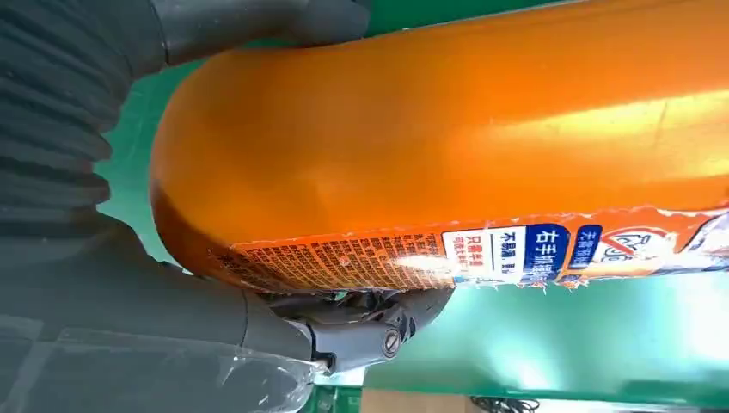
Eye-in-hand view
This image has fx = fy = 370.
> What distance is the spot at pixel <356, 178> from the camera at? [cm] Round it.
The camera is 9 cm from the spot at pixel <356, 178>.
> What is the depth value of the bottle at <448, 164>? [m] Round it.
Depth: 0.08 m.
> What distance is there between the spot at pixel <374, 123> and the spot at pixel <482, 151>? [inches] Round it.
The distance is about 1 in.
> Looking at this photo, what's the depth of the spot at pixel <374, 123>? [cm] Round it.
The depth is 8 cm.
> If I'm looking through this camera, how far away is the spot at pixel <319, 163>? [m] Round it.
Maybe 0.09 m.
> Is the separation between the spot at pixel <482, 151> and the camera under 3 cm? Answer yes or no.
No.
